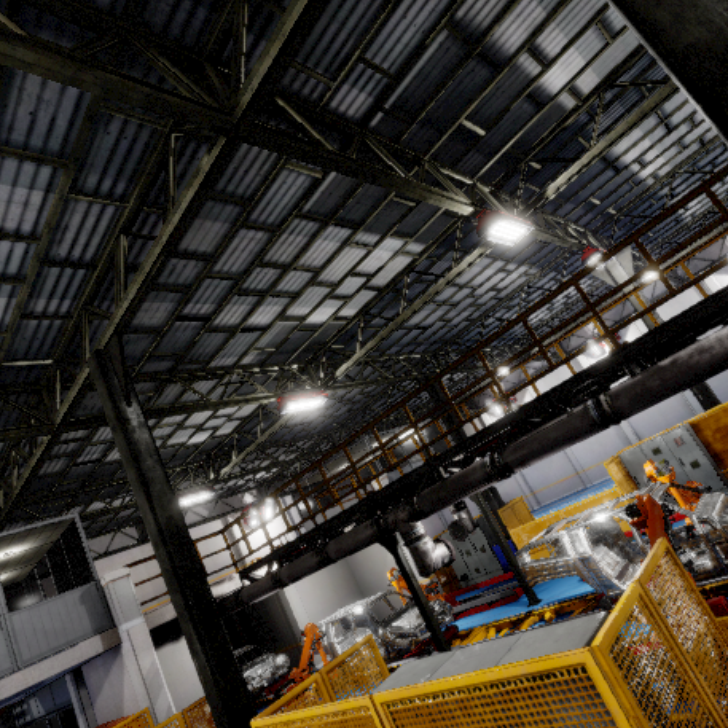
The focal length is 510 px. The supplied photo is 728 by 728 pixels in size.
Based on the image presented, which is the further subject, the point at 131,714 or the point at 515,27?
the point at 131,714

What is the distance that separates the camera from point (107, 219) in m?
7.73

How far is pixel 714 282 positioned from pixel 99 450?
30.7 m

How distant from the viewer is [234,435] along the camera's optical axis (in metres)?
19.1

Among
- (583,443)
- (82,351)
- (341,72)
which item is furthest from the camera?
(583,443)

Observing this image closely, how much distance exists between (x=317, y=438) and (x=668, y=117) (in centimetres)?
1882

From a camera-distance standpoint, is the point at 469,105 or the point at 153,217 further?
the point at 469,105

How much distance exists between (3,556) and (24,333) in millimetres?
7582

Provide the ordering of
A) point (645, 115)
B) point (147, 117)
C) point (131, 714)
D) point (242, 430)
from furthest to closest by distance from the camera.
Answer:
point (242, 430)
point (131, 714)
point (645, 115)
point (147, 117)

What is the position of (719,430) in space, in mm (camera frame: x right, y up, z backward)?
(10413, -2017, -14912)

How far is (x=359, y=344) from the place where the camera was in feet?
49.0

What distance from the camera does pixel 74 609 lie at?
11.6 m

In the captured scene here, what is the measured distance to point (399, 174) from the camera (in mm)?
8728

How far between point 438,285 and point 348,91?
6.09 metres

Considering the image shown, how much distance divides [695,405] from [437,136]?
87.8 feet

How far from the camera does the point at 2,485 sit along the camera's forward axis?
1291cm

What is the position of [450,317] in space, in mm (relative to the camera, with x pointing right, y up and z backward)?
(3214, 1656, -19265)

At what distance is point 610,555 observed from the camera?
10509 millimetres

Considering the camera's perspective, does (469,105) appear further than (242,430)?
No

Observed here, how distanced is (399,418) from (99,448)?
20.2 metres

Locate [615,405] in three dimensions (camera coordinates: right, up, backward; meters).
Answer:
(3.61, -0.62, -7.31)

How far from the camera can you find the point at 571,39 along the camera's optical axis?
900cm

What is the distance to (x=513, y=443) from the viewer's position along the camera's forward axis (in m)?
8.45
